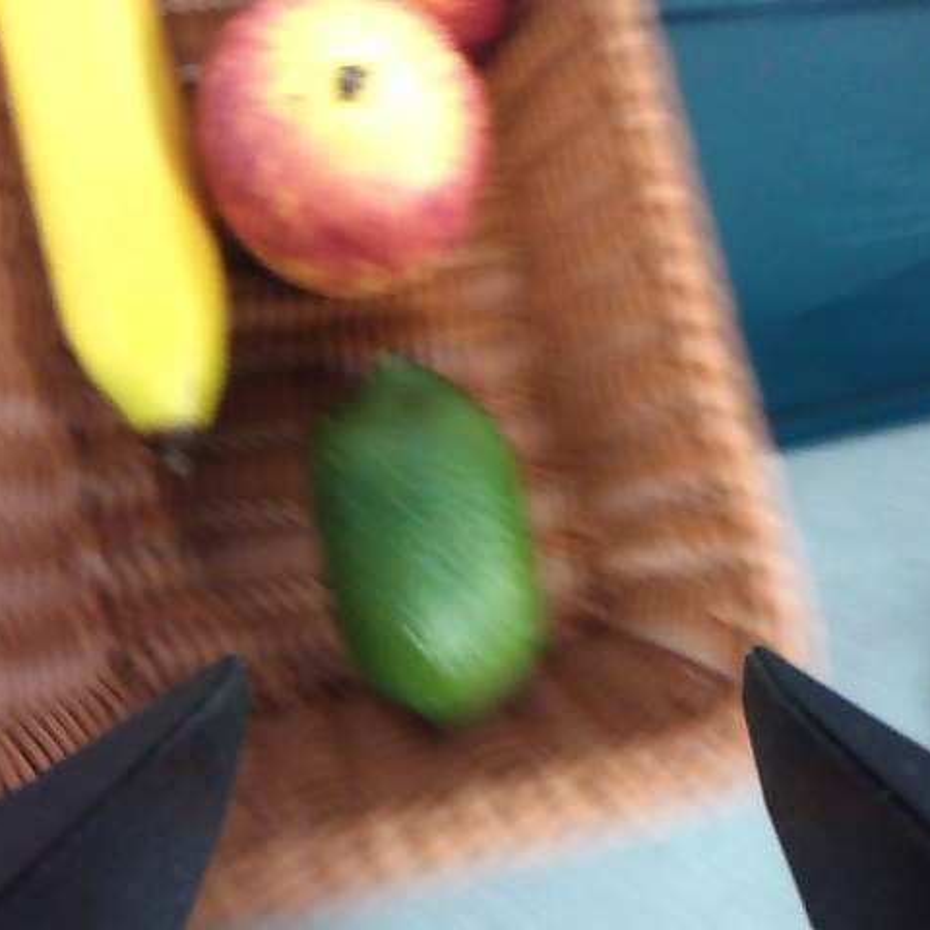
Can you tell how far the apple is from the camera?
198 millimetres.

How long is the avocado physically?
89 millimetres.

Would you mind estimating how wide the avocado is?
50 millimetres.

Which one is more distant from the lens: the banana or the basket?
The basket.

